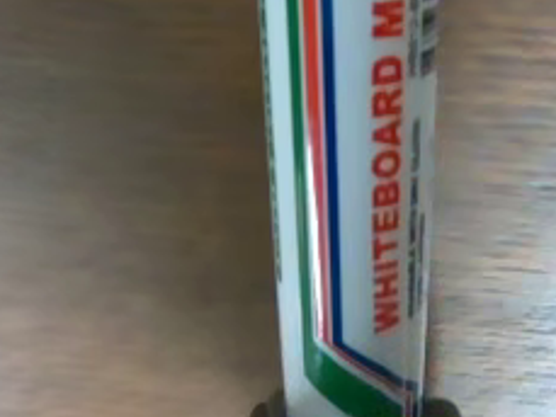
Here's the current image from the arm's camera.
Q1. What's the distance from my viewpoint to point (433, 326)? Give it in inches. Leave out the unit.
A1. 3.8

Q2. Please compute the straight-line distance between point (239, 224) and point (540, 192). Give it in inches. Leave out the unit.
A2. 1.4

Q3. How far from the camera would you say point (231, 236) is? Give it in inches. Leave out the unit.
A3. 3.8

